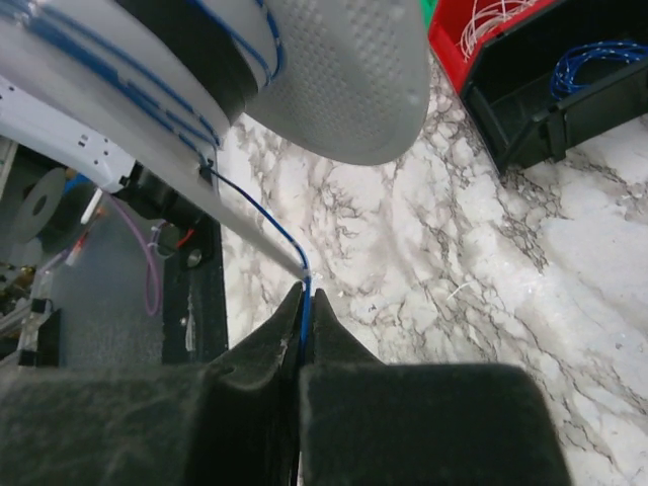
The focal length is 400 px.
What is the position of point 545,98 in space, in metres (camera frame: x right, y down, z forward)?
(0.233, -0.158, 0.420)

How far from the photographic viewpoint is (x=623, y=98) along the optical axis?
335 mm

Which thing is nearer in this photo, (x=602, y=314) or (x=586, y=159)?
(x=602, y=314)

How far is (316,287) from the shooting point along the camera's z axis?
488 mm

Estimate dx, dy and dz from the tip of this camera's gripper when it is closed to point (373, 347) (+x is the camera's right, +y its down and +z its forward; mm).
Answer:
(54, 88, 268)

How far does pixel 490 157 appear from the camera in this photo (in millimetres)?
432

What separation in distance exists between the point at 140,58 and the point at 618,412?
0.371 meters

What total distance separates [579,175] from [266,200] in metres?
0.401

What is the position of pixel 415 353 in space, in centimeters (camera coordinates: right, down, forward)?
(8.7, 10.6, 39.1)

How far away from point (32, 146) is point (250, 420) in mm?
580

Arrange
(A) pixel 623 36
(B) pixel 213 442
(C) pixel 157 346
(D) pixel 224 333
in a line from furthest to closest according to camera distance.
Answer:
(C) pixel 157 346 > (D) pixel 224 333 > (A) pixel 623 36 > (B) pixel 213 442

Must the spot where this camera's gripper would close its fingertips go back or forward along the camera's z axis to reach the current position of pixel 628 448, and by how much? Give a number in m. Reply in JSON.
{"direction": "forward", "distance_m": 0.134}

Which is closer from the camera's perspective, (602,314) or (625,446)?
(625,446)

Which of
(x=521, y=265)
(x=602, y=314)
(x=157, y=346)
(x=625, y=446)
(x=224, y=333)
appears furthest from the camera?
(x=157, y=346)

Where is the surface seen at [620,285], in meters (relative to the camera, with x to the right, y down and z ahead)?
(0.242, 0.032, 0.323)

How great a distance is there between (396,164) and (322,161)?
119mm

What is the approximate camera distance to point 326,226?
51.8 cm

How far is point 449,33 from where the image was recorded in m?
0.499

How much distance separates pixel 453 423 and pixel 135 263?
78.7 cm

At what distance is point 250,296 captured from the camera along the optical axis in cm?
54.1

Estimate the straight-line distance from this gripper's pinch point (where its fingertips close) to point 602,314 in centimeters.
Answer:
29.2

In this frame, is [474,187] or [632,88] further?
[474,187]

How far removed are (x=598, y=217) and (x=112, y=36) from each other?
1.280 feet

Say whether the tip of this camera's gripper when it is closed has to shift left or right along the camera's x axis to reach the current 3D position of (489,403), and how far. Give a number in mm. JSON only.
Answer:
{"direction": "right", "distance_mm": 19}

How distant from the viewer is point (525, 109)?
428 millimetres

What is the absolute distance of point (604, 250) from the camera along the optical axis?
13.35 inches

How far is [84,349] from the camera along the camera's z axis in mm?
707
